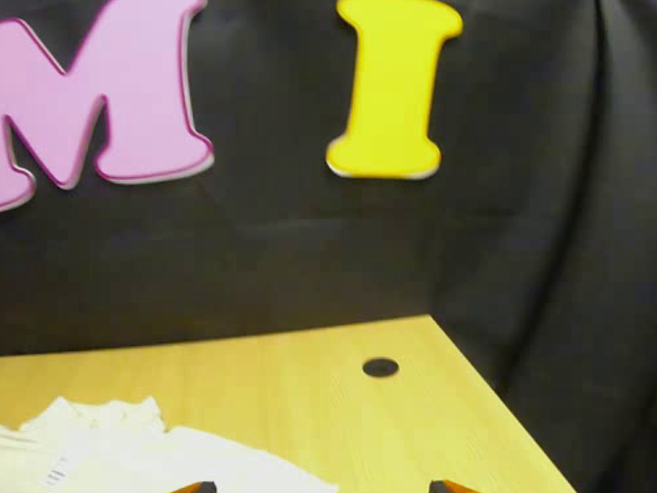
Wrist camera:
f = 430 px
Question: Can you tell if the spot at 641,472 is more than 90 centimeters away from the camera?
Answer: no

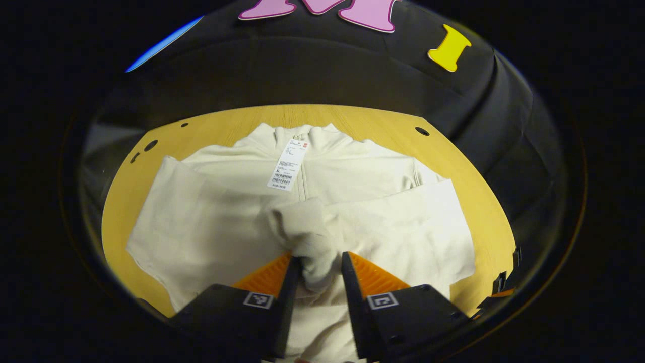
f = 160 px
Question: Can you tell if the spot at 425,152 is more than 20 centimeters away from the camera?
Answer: yes

